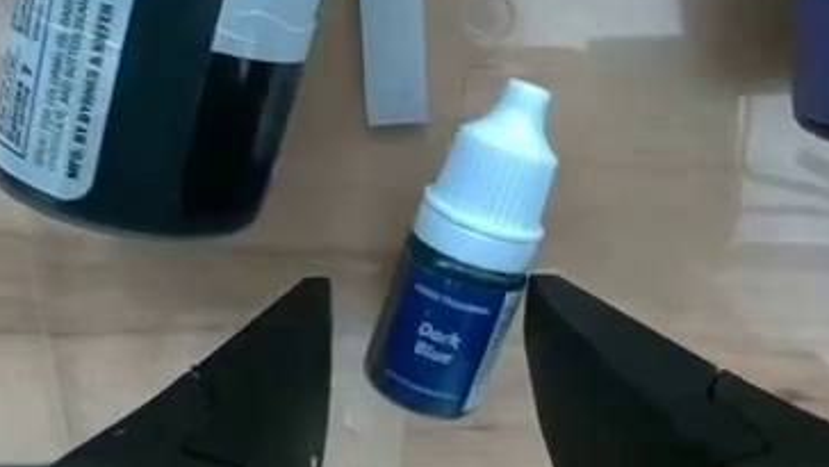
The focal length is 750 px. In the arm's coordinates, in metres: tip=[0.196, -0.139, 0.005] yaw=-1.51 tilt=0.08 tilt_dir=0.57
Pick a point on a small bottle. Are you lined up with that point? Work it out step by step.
Small bottle: at (477, 238)
Spot straight below the gripper: (444, 318)
Offset right in the picture ~ 0.003 m
Offset up in the picture ~ 0.016 m
Picture right, in the arm's axes = (cos(yaw), sin(yaw)) = (cos(-1.51), sin(-1.51)) = (0.061, -0.998)
Picture up, in the arm's axes = (-sin(yaw), cos(yaw)) = (0.998, 0.061)
Move = offset right * picture right + offset up * picture up = 0.003 * (0.061, -0.998) + 0.016 * (0.998, 0.061) = (0.016, -0.002) m
Goal = tip + move = (0.196, -0.139) + (0.016, -0.002) = (0.212, -0.141) m
Length of the move = sqrt(0.016**2 + (-0.002)**2) = 0.016 m
Lined up (within 0.02 m)? 0.016 < 0.02, so yes
